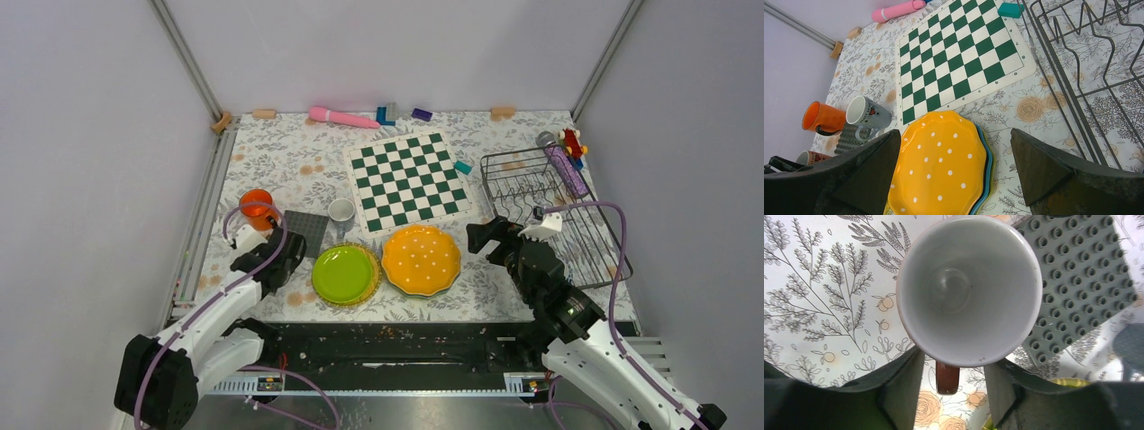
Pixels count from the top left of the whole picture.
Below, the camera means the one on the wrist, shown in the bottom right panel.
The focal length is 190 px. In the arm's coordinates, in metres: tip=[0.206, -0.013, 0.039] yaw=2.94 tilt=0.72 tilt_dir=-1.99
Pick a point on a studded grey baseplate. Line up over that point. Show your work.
Studded grey baseplate: pixel (1082, 281)
Spot straight below the gripper: (946, 339)
Offset right in the image ≈ 0.129 m
Offset up in the image ≈ 0.053 m
Image right, in the arm's axes = (cos(yaw), sin(yaw)) = (cos(2.94), sin(2.94)) = (-0.980, 0.200)
Image up, in the arm's axes = (-sin(yaw), cos(yaw)) = (-0.200, -0.980)
Move = offset right · image right + offset up · image up = 0.129 · (-0.980, 0.200) + 0.053 · (-0.200, -0.980) = (-0.137, -0.026) m
Target = tip + move = (0.206, -0.013) + (-0.137, -0.026) = (0.069, -0.039) m
Length of the move = √((-0.137)² + (-0.026)²) = 0.139 m
Lined up already (within 0.02 m)? 0.139 ≥ 0.02, so no
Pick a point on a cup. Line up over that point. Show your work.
Cup: pixel (968, 288)
Spot straight below the gripper: (946, 339)
Offset right in the image ≈ 0.011 m
Offset up in the image ≈ 0.045 m
Image right, in the arm's axes = (cos(yaw), sin(yaw)) = (cos(2.94), sin(2.94)) = (-0.980, 0.200)
Image up, in the arm's axes = (-sin(yaw), cos(yaw)) = (-0.200, -0.980)
Move = offset right · image right + offset up · image up = 0.011 · (-0.980, 0.200) + 0.045 · (-0.200, -0.980) = (-0.020, -0.042) m
Target = tip + move = (0.206, -0.013) + (-0.020, -0.042) = (0.186, -0.055) m
Length of the move = √((-0.020)² + (-0.042)²) = 0.047 m
Lined up already (within 0.02 m)? 0.047 ≥ 0.02, so no
